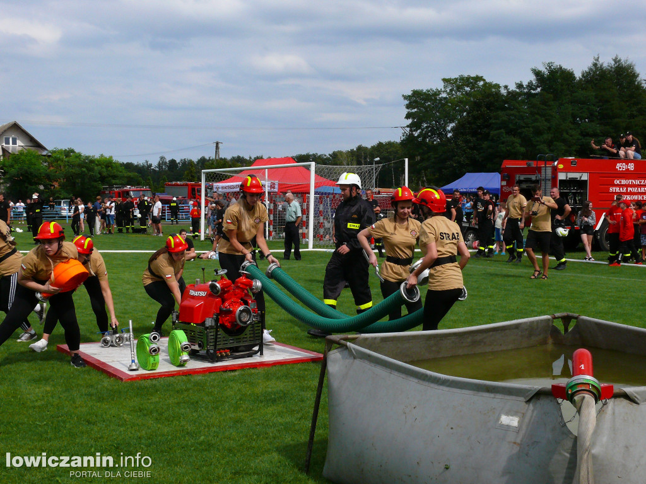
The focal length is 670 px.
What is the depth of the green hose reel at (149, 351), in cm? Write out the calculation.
Edges: (148, 333), (148, 370)
Actual size ≈ 35.5 cm
Apparent size = 370 − 333 = 37 px
Distance from the camera = focal length × actual size / apparent size = 670 × 35.5 / 37 = 642.8 cm
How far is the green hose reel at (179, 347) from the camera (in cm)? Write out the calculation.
Edges: (178, 329), (178, 366)
Actual size ≈ 36.7 cm
Apparent size = 366 − 329 = 37 px
Distance from the camera = focal length × actual size / apparent size = 670 × 36.7 / 37 = 664.6 cm
